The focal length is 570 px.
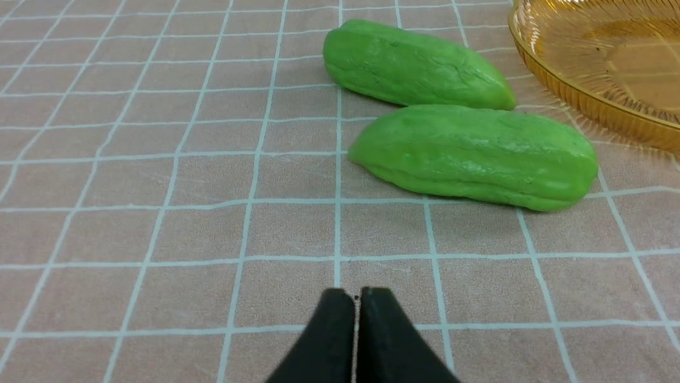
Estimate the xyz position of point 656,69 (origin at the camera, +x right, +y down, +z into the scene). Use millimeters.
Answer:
(216, -84, 394)

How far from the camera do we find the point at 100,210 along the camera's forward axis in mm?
310

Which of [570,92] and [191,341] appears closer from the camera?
[191,341]

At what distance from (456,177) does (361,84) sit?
0.362 feet

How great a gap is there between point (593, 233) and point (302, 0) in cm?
32.0

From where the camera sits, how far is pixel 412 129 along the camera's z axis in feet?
0.959

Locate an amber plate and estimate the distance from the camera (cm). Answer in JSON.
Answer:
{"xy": [665, 71], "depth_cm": 39.2}

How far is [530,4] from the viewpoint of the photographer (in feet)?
1.342

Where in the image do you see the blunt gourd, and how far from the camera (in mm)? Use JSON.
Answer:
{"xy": [474, 158], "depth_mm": 280}

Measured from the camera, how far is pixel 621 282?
264 millimetres

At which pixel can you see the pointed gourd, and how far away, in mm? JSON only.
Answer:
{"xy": [413, 65], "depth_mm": 339}

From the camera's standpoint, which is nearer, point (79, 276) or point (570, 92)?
point (79, 276)

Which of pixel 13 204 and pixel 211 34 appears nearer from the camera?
pixel 13 204

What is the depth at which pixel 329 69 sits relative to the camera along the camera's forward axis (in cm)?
38.1

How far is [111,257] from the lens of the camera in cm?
28.5

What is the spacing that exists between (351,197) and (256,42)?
0.191 metres

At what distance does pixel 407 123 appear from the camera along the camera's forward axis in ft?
0.970

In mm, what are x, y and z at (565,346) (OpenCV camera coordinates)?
(94, 65, 241)

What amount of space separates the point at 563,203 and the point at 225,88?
0.233m

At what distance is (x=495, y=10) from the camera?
0.470m
